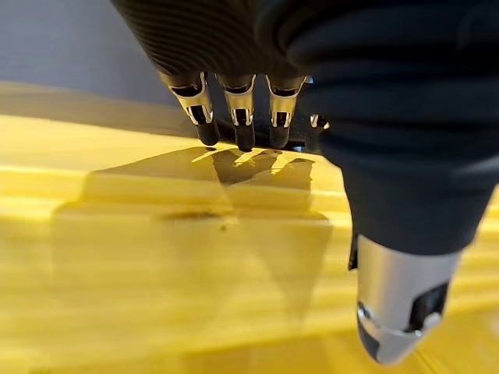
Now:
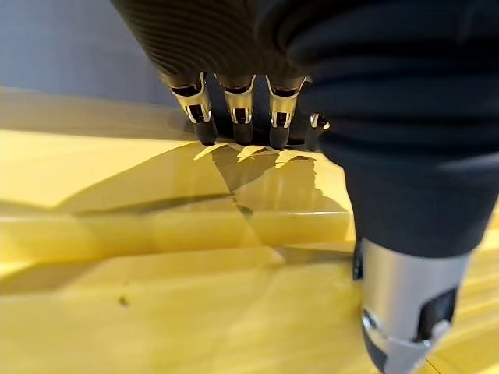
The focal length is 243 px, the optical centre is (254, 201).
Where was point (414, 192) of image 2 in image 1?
on the gripper
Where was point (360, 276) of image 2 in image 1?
on the gripper
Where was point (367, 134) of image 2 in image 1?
on the gripper
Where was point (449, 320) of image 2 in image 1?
on the gripper
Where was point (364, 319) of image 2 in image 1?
on the gripper
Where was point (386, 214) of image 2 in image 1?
on the gripper
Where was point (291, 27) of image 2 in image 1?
on the gripper
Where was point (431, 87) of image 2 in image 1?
on the gripper
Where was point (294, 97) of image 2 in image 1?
on the gripper
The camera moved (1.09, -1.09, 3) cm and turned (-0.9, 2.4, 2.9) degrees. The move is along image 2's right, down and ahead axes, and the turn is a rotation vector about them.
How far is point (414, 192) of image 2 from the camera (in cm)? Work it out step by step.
Match in image 1: it moves with the camera, so can't triangulate
Depth ≈ 5.3 cm
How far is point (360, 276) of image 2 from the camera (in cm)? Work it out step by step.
Match in image 1: it moves with the camera, so can't triangulate
Depth ≈ 8.2 cm
